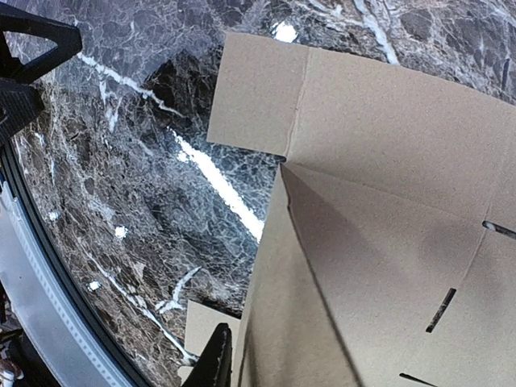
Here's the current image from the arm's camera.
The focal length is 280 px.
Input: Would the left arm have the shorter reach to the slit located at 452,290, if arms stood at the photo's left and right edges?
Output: no
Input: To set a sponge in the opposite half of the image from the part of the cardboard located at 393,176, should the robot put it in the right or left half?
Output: left
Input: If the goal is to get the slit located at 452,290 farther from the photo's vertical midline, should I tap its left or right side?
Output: left
